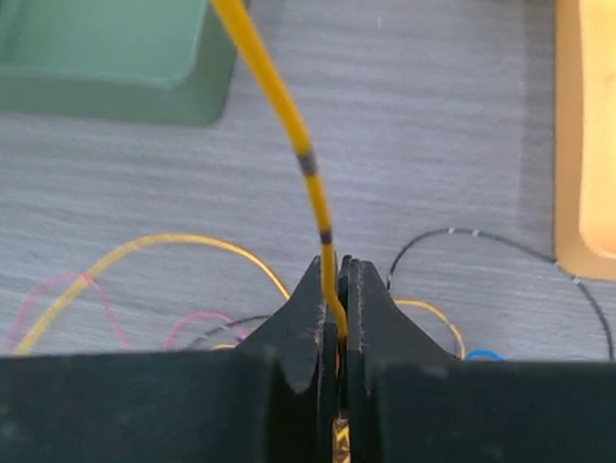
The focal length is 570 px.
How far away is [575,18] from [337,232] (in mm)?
177

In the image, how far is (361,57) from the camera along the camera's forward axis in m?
0.363

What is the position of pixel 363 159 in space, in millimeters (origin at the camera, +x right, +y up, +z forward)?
(34, 44, 344)

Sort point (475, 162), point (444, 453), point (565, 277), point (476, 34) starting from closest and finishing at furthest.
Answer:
point (444, 453) < point (565, 277) < point (475, 162) < point (476, 34)

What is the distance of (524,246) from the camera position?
0.314 metres

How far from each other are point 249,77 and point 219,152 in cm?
5.4

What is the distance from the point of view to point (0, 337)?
35.1cm

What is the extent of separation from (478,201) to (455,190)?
0.015 m

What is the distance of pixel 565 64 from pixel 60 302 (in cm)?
32.6

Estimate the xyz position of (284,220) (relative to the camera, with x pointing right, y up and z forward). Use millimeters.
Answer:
(-13, 7, 342)

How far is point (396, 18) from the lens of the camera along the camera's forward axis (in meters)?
0.367

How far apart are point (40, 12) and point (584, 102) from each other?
36.9 centimetres

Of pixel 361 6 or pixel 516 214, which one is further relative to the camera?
pixel 361 6

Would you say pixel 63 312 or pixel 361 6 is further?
pixel 361 6

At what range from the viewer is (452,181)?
331 millimetres

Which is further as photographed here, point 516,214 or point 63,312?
point 63,312

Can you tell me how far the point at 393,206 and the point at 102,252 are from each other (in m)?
0.177

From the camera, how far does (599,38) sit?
0.339 m

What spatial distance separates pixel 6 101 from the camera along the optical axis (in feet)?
1.234

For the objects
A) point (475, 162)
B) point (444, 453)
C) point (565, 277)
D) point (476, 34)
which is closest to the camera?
point (444, 453)

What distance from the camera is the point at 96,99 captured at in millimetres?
346

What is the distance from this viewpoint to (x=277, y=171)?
13.83 inches

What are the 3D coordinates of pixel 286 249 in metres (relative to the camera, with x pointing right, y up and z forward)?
(-0.012, -0.010, 0.337)
